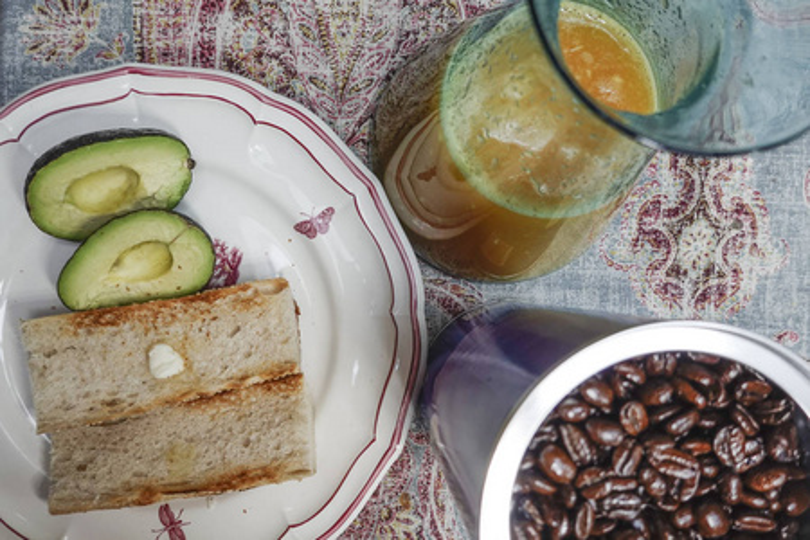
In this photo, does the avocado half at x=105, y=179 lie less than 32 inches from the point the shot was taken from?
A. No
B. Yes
B.

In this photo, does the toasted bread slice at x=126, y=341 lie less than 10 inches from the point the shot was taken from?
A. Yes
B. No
B.

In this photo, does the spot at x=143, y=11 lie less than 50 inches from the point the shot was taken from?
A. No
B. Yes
B.

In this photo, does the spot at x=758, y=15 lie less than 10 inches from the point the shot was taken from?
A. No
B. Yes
A.

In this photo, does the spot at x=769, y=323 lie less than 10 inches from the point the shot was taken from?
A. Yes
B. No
B.

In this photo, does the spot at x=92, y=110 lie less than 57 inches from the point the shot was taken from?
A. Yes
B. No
A.

